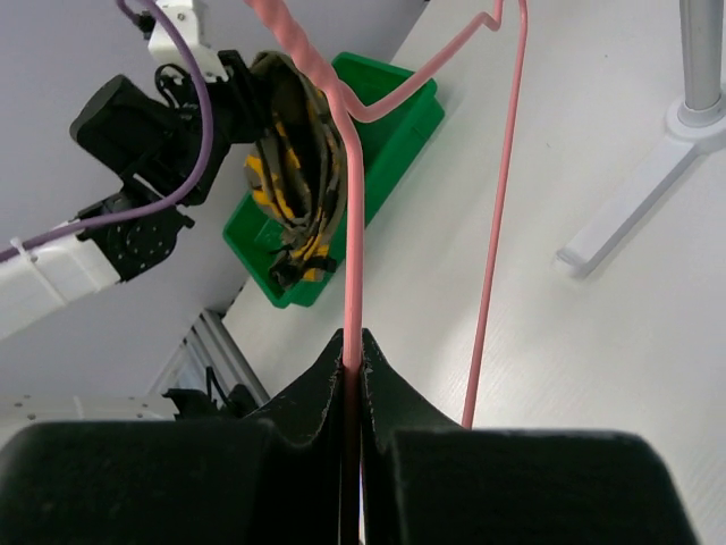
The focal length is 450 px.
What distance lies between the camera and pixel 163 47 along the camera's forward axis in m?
0.40

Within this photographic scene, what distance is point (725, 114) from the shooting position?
378 mm

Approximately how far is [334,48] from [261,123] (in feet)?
1.14

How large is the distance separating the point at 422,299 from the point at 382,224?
0.14 m

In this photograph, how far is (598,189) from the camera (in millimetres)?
451

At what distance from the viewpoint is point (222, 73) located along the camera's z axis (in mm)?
433

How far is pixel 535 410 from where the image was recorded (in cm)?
42.0

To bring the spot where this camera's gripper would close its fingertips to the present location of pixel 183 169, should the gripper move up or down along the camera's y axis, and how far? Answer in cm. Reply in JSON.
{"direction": "up", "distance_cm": 12.2}

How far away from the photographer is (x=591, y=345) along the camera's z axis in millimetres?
408

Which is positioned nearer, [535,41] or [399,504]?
[399,504]

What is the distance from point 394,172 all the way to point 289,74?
0.628 ft

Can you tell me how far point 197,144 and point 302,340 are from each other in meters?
0.32

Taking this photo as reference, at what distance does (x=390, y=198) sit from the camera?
0.63m

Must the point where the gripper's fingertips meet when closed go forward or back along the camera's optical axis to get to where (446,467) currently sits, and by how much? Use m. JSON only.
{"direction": "back", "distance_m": 0.117}

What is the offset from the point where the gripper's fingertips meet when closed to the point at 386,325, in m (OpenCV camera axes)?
(0.033, 0.042, 0.415)

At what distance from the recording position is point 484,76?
1.961 feet

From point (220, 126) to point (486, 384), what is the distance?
37.6cm

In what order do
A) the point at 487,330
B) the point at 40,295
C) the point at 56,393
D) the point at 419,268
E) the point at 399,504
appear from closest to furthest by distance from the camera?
the point at 399,504 → the point at 40,295 → the point at 487,330 → the point at 419,268 → the point at 56,393

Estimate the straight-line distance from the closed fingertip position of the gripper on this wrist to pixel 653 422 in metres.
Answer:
0.34

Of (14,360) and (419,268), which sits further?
(14,360)

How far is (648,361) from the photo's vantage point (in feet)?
1.23

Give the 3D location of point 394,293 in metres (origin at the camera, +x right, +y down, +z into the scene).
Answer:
(0.040, 0.022, 0.572)

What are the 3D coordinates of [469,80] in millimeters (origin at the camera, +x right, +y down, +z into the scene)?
(147, -272, 613)

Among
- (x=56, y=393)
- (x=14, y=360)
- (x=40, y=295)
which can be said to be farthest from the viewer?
(x=56, y=393)

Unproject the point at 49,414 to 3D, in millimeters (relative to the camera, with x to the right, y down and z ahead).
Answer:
(-306, 135, 428)

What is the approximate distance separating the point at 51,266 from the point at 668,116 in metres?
0.57

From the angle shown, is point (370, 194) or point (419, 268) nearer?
point (419, 268)
